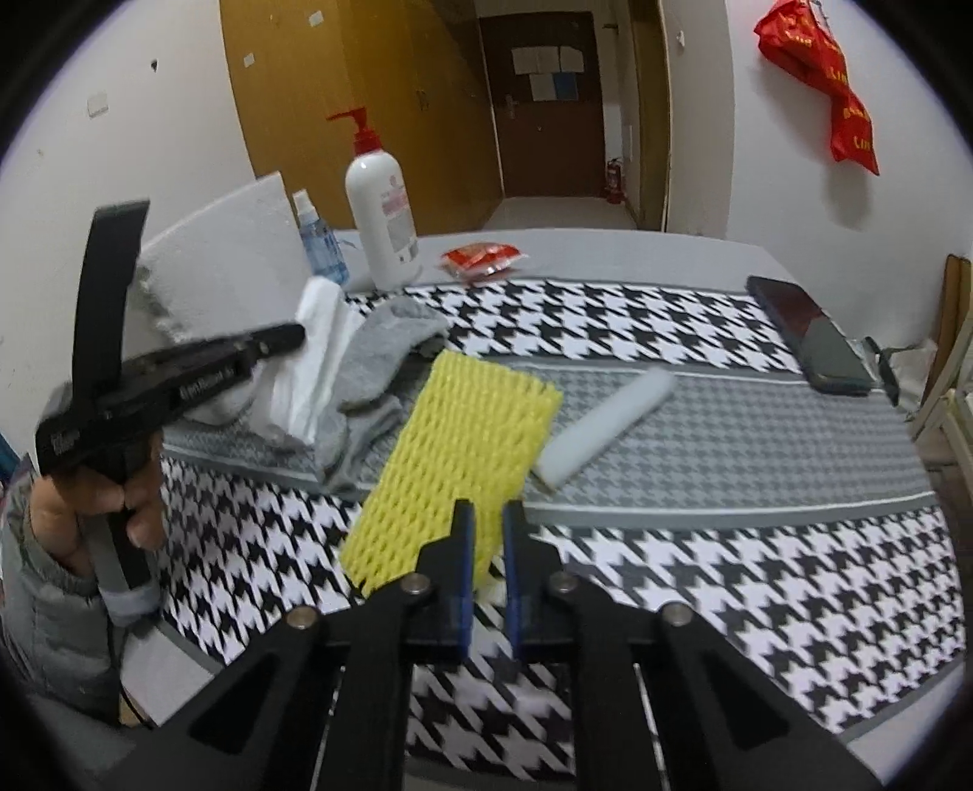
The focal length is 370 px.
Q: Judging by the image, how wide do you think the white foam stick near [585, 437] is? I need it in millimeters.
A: 20 mm or so.
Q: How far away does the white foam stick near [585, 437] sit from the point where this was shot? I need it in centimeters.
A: Close to 18.7 cm.
